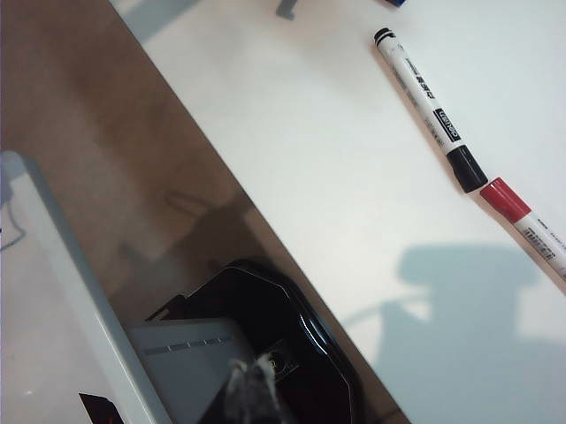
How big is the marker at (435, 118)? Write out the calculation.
Physical size ≈ 14.4 cm
Edges: (381, 29), (477, 187)
Size in the image = √((477 − 381)² + (187 − 29)²) = 185 px
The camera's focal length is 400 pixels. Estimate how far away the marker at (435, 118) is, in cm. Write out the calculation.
Distance = focal length × physical size / size in the image = 400 × 14.4 / 185 = 31.1 cm
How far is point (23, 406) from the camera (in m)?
0.397
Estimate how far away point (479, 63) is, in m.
0.305
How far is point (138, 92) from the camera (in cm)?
141.8
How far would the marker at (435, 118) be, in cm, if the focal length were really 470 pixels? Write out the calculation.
Distance = focal length × physical size / size in the image = 470 × 14.4 / 185 = 36.6 cm
